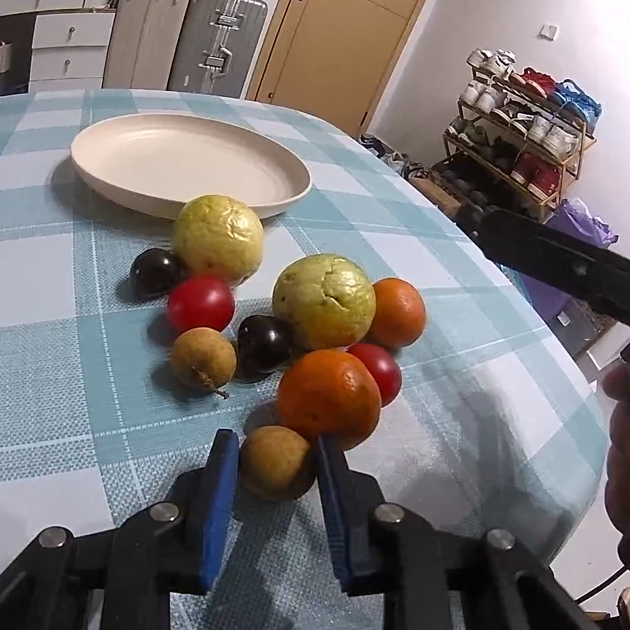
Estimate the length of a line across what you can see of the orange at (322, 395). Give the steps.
Actual span ≈ 4.1 cm
Endpoints: (279, 384), (381, 410)
Span in the image = √((381 − 279)² + (410 − 384)²) = 105 px
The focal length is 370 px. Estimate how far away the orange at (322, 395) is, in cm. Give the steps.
Distance = focal length × actual span / span in the image = 370 × 4.1 / 105 = 14.4 cm
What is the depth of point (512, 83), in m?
1.25
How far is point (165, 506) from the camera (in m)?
0.08
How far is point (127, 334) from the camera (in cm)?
17.6
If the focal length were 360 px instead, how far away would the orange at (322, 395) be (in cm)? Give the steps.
Distance = focal length × actual span / span in the image = 360 × 4.1 / 105 = 14.1 cm
